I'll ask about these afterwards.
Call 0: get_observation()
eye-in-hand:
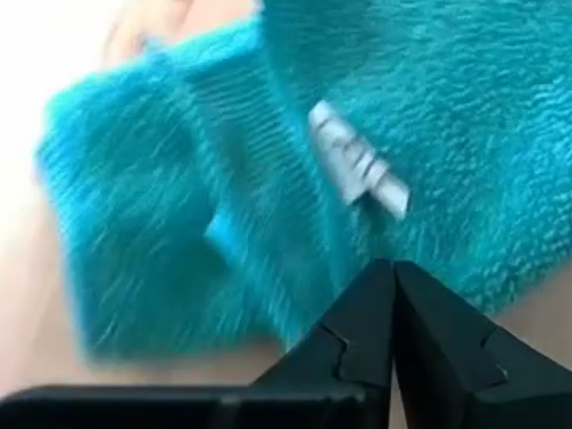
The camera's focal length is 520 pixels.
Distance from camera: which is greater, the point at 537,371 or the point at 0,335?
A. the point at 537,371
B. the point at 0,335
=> B
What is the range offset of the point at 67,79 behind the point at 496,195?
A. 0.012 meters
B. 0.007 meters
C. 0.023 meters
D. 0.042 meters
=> D
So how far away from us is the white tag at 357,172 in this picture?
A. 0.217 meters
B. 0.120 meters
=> B
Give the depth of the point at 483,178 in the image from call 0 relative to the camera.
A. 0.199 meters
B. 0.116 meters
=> B
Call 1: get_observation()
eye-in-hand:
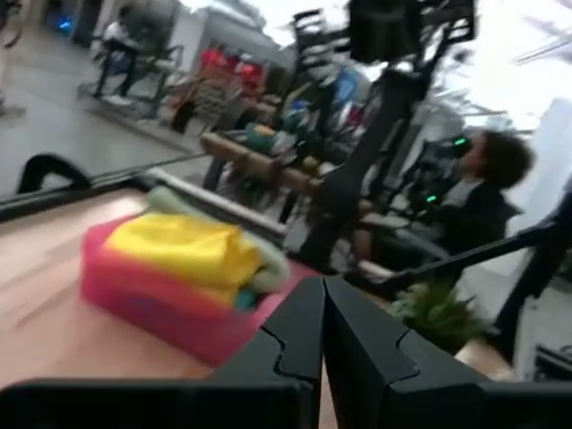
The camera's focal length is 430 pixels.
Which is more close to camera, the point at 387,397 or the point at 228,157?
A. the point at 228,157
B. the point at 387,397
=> B
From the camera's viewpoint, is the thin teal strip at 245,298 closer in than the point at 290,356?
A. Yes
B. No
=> B
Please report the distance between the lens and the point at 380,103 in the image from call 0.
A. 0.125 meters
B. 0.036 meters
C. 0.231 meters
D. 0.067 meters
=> A
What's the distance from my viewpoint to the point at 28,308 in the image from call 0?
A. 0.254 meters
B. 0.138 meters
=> B
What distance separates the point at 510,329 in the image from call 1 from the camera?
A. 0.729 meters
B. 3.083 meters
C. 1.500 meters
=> A
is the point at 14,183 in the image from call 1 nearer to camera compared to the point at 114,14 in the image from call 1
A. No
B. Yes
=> B
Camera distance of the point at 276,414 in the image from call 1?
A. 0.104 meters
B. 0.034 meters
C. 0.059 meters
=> B
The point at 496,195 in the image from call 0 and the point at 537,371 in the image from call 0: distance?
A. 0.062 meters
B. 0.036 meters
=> A
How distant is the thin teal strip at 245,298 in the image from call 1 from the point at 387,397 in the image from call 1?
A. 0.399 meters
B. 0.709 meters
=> A
